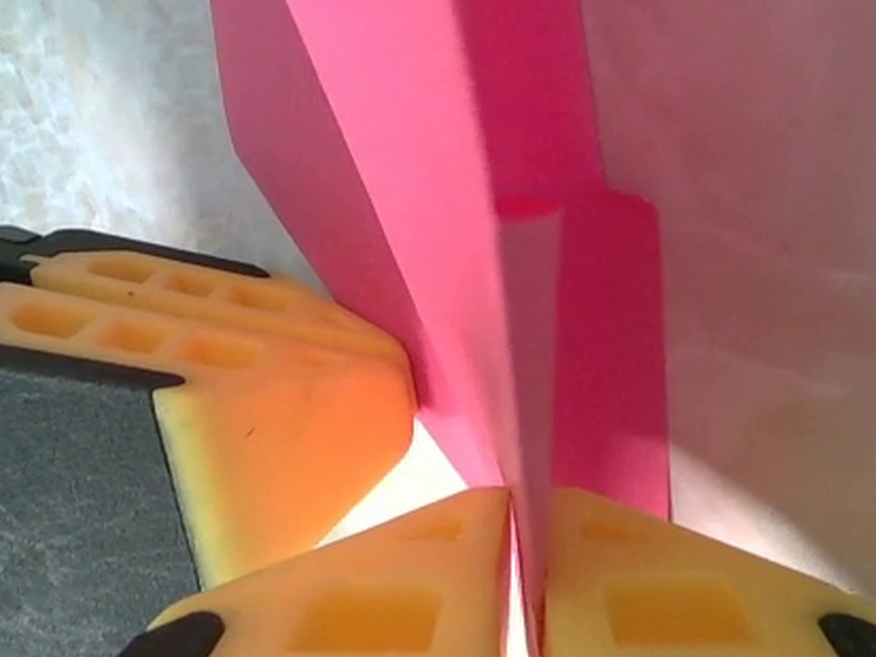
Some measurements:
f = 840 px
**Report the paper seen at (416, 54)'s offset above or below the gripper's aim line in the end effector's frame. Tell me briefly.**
Shift 4.6 centimeters up.

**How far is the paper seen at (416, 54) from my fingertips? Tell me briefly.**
roughly 5.6 centimeters

